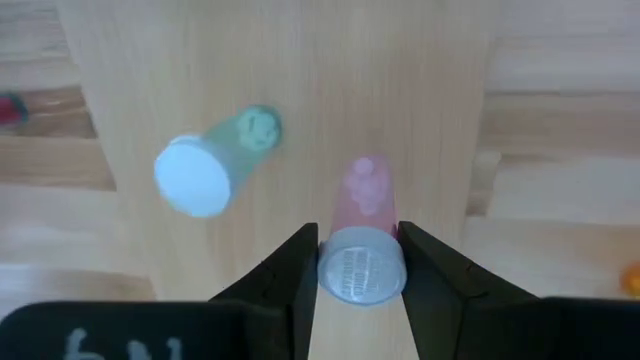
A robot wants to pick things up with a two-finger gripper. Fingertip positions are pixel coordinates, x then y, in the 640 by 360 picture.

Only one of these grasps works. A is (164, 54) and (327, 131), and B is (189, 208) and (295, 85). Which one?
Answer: B

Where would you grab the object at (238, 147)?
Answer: [[188, 99], [270, 195]]

